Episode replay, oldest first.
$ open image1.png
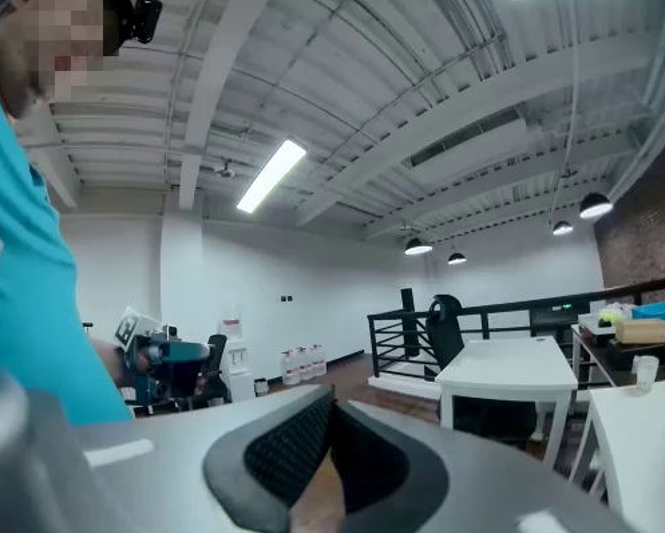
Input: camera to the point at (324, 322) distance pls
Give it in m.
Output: 3.87 meters.
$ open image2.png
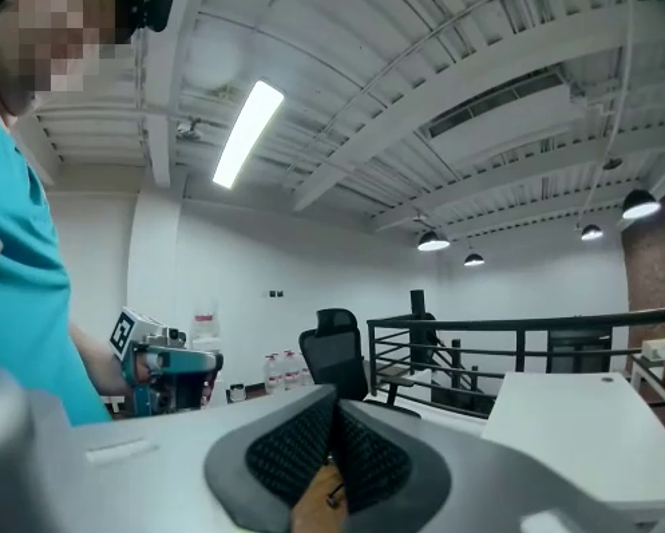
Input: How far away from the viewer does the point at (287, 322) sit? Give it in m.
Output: 3.19 meters.
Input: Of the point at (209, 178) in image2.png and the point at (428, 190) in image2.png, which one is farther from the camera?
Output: The point at (428, 190) in image2.png.
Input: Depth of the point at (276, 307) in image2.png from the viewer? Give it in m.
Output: 3.15 meters.
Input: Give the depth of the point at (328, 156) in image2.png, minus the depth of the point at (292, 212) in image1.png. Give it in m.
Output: -1.18 meters.
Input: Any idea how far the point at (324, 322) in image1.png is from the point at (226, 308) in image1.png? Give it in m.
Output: 1.82 meters.
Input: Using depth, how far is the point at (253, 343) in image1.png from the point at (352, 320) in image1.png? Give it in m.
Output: 2.07 meters.
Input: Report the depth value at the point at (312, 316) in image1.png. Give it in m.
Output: 3.76 meters.
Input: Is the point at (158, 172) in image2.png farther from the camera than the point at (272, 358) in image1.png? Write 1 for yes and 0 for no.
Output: 0
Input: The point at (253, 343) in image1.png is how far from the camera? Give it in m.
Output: 3.09 meters.
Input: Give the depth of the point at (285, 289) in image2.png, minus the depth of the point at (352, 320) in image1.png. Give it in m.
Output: -0.94 meters.
